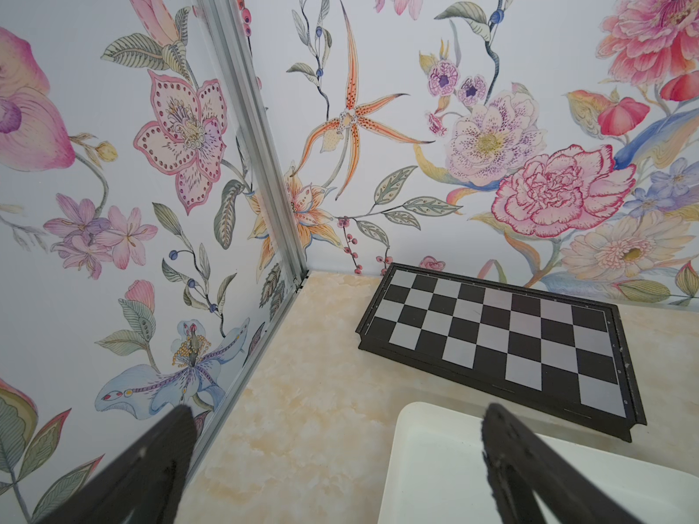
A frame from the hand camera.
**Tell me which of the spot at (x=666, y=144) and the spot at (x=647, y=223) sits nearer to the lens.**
the spot at (x=666, y=144)

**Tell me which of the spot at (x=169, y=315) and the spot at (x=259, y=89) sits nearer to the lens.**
the spot at (x=169, y=315)

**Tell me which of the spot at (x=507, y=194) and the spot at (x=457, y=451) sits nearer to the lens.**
the spot at (x=457, y=451)

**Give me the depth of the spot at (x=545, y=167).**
~40.1 cm

